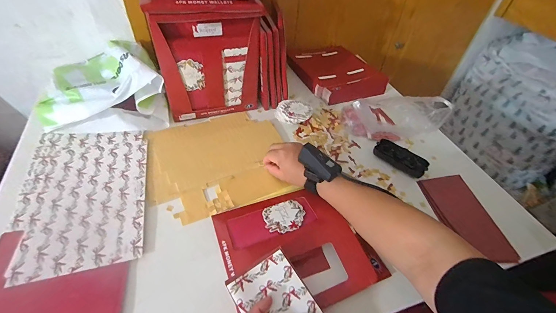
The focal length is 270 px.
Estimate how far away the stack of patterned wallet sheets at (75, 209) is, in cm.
48.4
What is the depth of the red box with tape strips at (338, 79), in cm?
79.7
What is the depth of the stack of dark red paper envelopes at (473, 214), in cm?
50.5
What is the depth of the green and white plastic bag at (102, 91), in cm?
60.6
